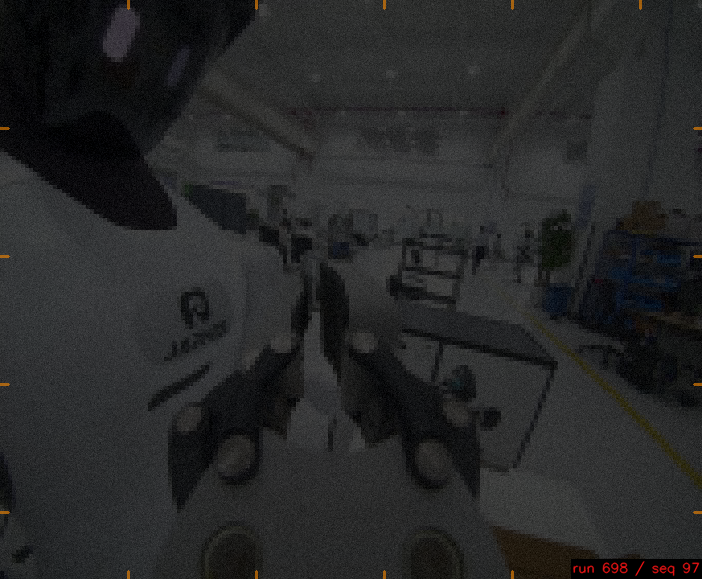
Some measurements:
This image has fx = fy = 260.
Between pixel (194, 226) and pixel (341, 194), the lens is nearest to pixel (194, 226).
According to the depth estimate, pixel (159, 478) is 26.0 cm from the camera.
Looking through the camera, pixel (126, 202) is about 23.2 cm away.
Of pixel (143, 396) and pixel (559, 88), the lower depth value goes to pixel (143, 396).
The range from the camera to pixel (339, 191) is 724.4 cm.
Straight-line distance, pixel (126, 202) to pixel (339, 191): 738.5 cm.
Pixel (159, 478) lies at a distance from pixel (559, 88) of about 701.9 cm.
